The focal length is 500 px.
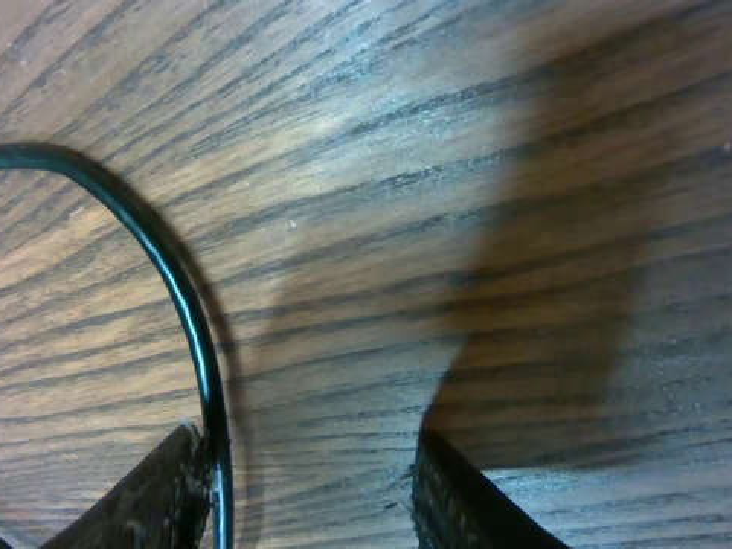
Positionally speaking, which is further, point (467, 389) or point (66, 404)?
point (66, 404)

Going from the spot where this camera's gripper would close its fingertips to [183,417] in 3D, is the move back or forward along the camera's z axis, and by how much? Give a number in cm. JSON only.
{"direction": "forward", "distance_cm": 1.9}

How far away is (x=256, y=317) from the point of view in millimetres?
98

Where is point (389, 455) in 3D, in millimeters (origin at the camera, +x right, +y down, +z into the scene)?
(5, 37, 102)

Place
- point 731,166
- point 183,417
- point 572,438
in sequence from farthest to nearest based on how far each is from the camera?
point 183,417 → point 572,438 → point 731,166

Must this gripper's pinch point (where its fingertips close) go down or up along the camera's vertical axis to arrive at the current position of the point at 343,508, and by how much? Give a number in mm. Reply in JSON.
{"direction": "down", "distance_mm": 18}

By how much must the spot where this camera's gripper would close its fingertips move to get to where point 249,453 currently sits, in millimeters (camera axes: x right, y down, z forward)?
(-17, 7, 18)

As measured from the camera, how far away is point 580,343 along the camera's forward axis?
84mm

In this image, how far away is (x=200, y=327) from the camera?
0.098m

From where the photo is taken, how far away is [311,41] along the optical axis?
76mm

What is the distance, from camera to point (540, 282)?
0.267 ft

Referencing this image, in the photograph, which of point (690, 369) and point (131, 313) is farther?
point (131, 313)

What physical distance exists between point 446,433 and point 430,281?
32 mm

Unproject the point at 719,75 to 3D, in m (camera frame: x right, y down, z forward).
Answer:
(0.044, -0.025, 0.066)

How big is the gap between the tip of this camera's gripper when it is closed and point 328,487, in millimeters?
20

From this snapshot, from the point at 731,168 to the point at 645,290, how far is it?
1.9cm

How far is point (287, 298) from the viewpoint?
0.094 meters

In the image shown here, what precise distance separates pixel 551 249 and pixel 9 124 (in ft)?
0.351

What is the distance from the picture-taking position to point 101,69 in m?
0.086

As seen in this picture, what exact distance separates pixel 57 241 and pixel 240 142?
0.172 feet

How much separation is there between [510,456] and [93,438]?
10.4cm

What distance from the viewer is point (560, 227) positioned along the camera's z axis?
0.254 ft

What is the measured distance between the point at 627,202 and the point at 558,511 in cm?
6.0

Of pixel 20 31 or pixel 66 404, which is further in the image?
pixel 66 404

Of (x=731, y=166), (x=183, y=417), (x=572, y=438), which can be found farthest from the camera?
(x=183, y=417)

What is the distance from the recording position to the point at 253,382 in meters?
0.104

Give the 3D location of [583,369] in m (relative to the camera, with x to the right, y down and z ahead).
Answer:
(0.036, 0.016, 0.085)
